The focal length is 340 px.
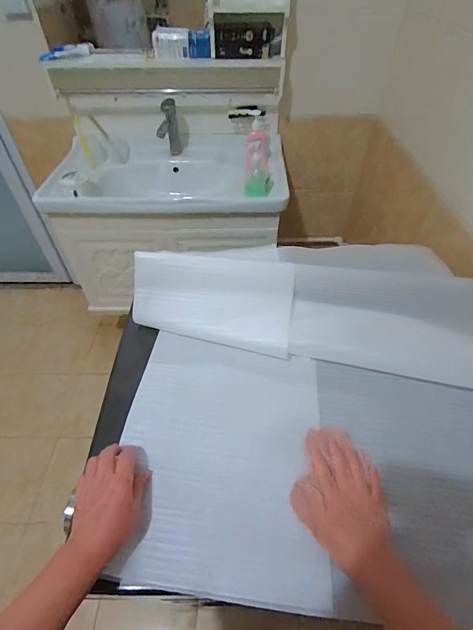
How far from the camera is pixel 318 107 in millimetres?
1204

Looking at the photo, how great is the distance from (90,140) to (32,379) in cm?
100.9

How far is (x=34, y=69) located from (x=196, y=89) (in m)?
0.56

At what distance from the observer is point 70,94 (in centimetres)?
113.4

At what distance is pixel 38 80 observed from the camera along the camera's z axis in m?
1.18

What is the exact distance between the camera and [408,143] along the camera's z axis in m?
1.04

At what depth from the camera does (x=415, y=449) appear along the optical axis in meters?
0.47

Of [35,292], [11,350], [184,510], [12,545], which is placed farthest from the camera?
[35,292]

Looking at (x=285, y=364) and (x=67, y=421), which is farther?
(x=67, y=421)

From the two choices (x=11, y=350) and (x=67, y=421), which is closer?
(x=67, y=421)

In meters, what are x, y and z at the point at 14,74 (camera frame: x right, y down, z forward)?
(-0.752, -0.815, 1.143)

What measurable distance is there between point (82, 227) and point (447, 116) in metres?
1.12

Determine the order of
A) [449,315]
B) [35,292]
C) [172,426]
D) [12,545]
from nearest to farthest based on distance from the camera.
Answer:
1. [172,426]
2. [449,315]
3. [12,545]
4. [35,292]

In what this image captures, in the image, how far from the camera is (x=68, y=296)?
171.1 centimetres

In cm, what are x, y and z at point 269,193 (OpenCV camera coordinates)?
(10.6, -39.4, 109.3)

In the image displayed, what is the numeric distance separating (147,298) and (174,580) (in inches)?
16.32

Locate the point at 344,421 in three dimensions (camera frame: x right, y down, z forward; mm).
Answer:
(161, 159, 503)

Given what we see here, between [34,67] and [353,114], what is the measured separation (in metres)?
1.12

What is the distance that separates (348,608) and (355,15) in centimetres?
140.4

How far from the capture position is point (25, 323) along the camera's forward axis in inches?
64.12

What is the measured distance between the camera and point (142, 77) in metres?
1.11

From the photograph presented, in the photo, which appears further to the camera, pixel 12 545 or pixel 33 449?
pixel 33 449

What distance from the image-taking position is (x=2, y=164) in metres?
1.32
